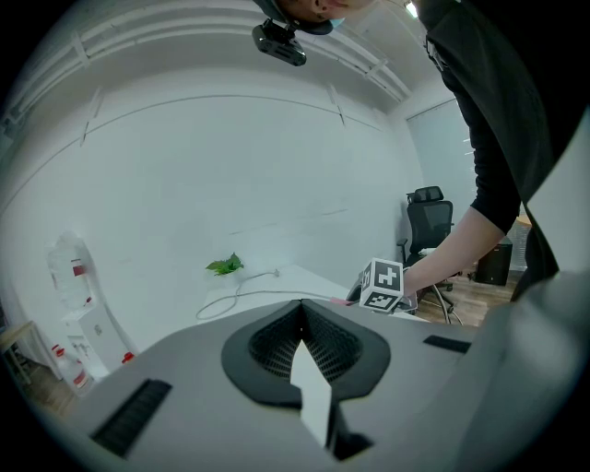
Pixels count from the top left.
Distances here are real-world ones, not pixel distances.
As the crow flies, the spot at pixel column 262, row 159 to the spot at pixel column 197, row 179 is 17.4 in.
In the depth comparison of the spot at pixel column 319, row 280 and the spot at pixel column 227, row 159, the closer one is the spot at pixel column 319, row 280.
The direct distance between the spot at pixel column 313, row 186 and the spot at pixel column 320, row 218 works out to 10.2 in.
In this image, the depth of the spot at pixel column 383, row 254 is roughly 62.5 in.
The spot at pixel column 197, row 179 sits 27.7 in from the camera.
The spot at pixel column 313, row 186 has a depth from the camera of 42.5 in.
